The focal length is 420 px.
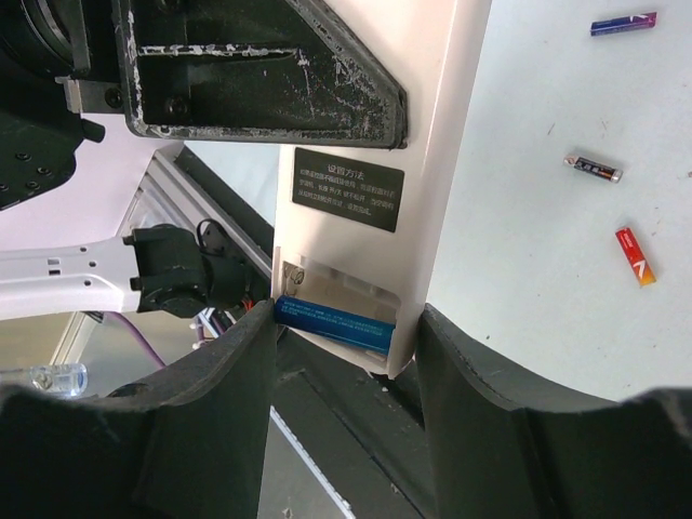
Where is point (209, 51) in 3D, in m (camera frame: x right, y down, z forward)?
(-0.037, -0.055, 0.110)

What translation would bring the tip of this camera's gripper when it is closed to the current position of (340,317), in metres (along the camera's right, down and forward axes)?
(-0.002, 0.000, -0.019)

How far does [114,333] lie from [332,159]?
2.353ft

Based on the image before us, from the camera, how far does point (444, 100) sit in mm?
101

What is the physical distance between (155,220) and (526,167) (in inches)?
21.86

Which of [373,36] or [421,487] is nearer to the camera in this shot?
[421,487]

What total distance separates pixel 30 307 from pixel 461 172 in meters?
0.40

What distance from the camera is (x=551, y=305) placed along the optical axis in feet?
1.11

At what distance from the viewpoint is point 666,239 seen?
29.9cm

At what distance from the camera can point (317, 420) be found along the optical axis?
44.7 centimetres

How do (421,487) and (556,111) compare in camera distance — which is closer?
(421,487)

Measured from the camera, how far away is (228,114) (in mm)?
115

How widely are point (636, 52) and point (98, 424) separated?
1.356 feet

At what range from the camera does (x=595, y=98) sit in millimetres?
334

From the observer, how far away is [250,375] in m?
0.08

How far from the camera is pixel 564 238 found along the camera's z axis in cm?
33.6

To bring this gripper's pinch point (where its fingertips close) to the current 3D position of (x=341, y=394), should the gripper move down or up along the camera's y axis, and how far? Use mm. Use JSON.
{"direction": "down", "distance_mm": 120}

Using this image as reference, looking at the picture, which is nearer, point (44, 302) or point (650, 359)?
point (650, 359)

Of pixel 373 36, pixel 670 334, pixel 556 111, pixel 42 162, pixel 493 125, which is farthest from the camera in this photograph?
pixel 493 125

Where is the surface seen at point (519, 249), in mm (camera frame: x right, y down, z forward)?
(142, -11, 356)

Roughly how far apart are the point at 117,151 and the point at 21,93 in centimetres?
51.0

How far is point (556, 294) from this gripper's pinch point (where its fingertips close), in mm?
249

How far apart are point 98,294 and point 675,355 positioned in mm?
461

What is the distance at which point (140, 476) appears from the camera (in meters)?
0.03

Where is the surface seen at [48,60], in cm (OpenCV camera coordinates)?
(-12.5, -8.4, 17.3)

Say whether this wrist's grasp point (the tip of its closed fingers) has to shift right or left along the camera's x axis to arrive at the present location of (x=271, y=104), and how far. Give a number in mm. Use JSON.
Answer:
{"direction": "left", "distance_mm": 19}

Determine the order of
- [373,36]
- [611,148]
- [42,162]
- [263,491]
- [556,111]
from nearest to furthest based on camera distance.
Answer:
[263,491] < [373,36] < [42,162] < [611,148] < [556,111]
